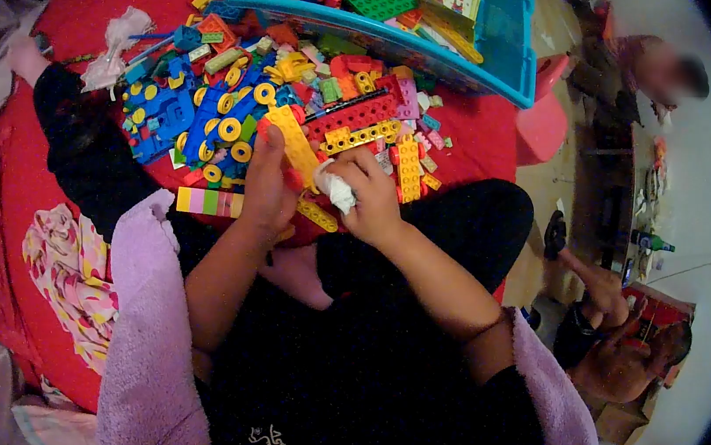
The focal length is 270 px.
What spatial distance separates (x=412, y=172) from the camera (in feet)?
1.33

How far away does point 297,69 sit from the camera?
323 mm

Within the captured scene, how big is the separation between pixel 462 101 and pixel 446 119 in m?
0.05

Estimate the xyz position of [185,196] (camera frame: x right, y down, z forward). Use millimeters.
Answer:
(-218, -34, 298)

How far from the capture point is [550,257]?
1.27 m

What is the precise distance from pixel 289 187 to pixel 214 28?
0.27 m

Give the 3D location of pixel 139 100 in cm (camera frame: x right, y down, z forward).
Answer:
(-32.0, -18.5, 27.8)

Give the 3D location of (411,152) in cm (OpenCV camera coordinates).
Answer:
(8.4, -10.3, 38.8)

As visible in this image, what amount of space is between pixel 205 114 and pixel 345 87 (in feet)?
0.64

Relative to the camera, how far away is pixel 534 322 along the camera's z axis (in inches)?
53.64

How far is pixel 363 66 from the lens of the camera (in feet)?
1.10

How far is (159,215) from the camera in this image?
281mm

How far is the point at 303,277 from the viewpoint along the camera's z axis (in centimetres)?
39.1

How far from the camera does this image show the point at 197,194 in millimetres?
304

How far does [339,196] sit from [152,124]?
28.2 cm

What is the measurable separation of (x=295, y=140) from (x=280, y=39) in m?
0.17

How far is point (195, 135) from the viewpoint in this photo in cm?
29.3
